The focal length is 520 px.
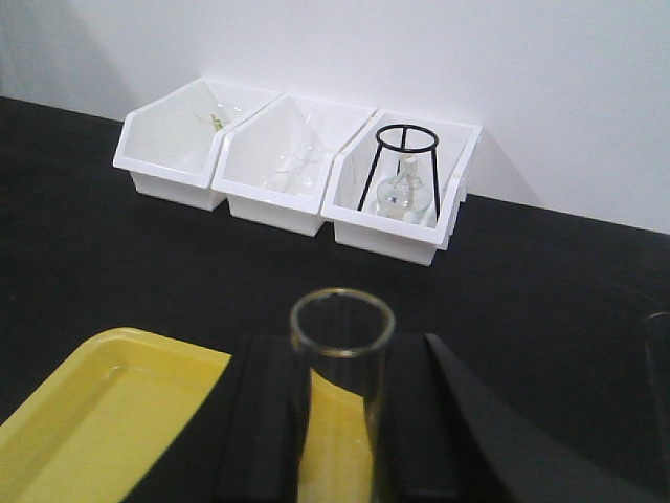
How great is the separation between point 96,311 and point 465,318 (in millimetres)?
408

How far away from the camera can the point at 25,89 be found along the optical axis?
41.49 inches

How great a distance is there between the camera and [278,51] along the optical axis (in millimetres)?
810

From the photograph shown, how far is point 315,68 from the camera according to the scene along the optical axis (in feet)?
2.629

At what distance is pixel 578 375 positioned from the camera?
0.521 m

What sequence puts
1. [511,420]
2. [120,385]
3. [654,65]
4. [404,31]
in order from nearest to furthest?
1. [511,420]
2. [120,385]
3. [654,65]
4. [404,31]

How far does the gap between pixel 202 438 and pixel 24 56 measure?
115.6 cm

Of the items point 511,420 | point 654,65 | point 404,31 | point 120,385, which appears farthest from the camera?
point 404,31

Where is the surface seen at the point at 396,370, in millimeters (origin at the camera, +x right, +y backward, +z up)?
(12, -99, -26)

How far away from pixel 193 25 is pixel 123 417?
2.061 feet

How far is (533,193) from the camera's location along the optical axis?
2.555 feet

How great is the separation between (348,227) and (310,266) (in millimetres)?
70

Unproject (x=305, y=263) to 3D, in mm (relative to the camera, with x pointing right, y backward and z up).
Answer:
(-37, -655, -37)

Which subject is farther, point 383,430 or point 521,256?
point 521,256

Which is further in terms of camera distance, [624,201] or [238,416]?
[624,201]

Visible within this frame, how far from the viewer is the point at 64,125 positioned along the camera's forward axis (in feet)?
3.217

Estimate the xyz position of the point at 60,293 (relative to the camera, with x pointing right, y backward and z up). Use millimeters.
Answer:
(-312, -595, -68)

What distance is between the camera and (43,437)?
43.3 centimetres

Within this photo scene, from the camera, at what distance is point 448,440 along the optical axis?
0.083 meters

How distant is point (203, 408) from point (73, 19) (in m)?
1.026

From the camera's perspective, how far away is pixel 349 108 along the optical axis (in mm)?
806

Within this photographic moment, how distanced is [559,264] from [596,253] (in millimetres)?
65

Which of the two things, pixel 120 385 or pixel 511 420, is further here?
pixel 120 385
